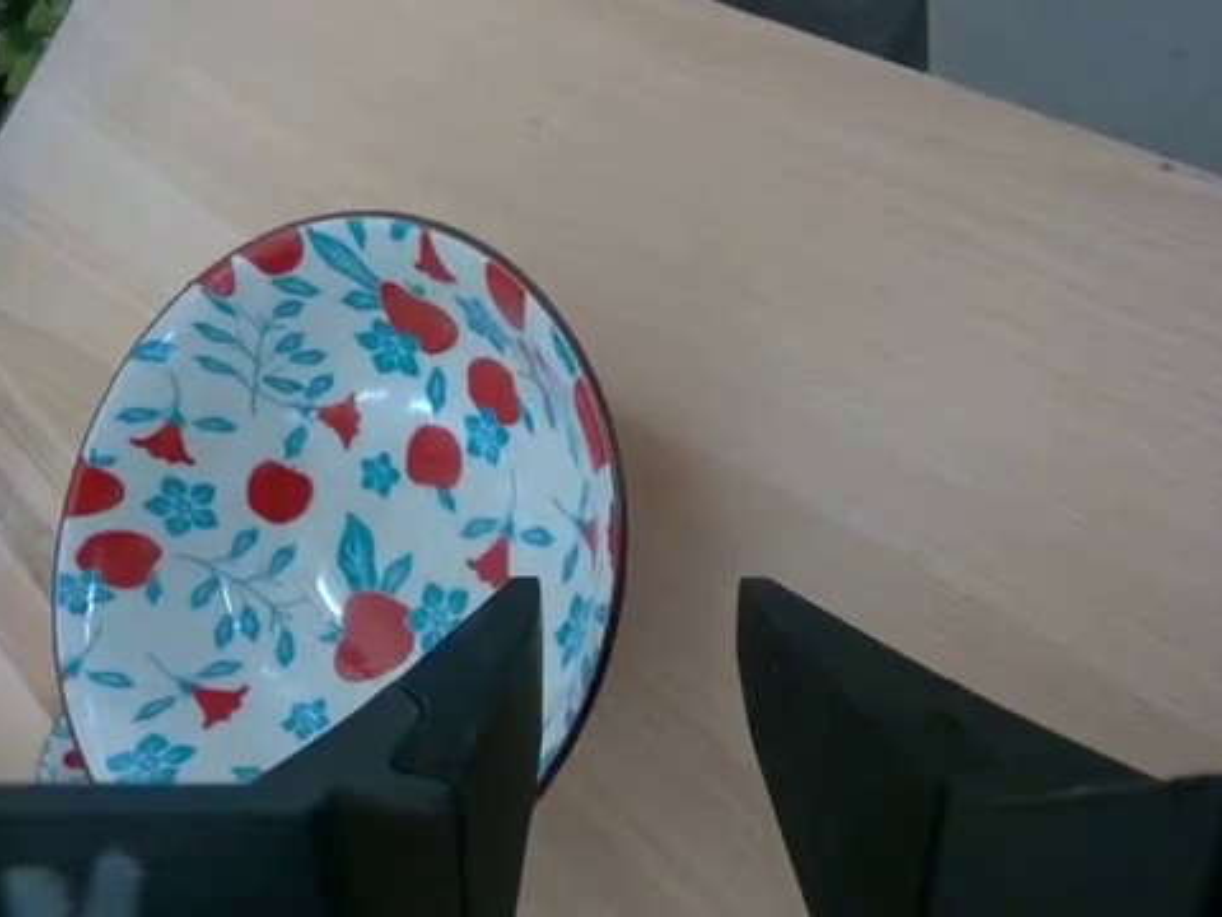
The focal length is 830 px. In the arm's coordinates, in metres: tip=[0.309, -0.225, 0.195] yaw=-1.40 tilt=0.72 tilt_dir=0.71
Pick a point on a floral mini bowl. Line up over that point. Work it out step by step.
Floral mini bowl: at (342, 520)
Going straight down, the gripper lands at: (734, 625)
Offset right in the picture ≈ -0.076 m
Offset up in the picture ≈ 0.021 m
Picture right, in the arm's axes = (cos(yaw), sin(yaw)) = (cos(-1.40), sin(-1.40)) = (0.170, -0.985)
Picture up, in the arm's axes = (-sin(yaw), cos(yaw)) = (0.985, 0.170)
Move = offset right * picture right + offset up * picture up = -0.076 * (0.170, -0.985) + 0.021 * (0.985, 0.170) = (0.008, 0.078) m
Goal = tip + move = (0.309, -0.225) + (0.008, 0.078) = (0.317, -0.147) m
Distance to move = sqrt(0.008^2 + 0.078^2) = 0.078 m
Lined up before the move (within 0.02 m)? 0.078 >= 0.02, so no
